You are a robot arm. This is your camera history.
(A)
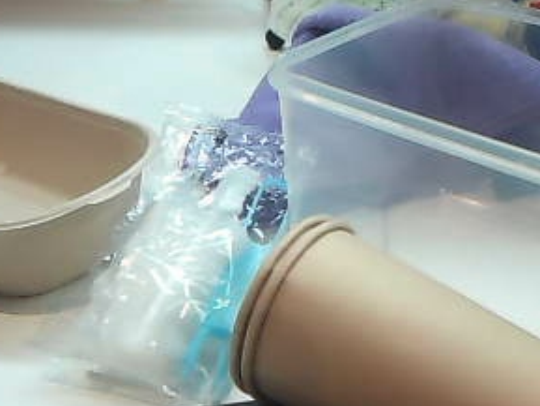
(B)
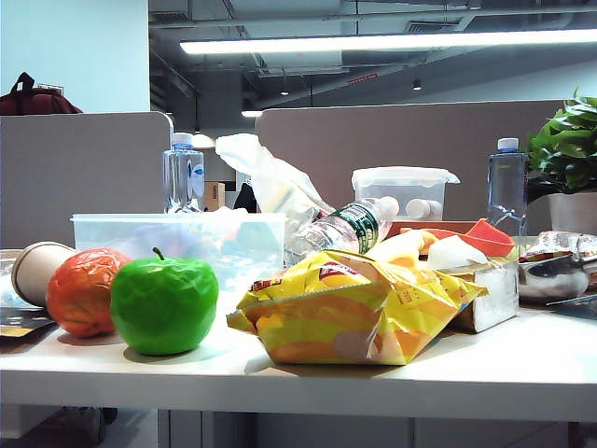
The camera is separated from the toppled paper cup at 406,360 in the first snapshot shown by 26.1 centimetres.
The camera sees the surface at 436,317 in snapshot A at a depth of 26.6 centimetres.
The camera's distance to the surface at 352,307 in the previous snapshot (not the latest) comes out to 27.0 centimetres.
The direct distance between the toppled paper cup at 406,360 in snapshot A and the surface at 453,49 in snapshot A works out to 20.4 centimetres.
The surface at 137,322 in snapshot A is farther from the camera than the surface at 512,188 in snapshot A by 4.9 centimetres.
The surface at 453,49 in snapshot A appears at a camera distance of 41.6 centimetres.
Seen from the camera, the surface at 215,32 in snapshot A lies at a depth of 68.9 centimetres.
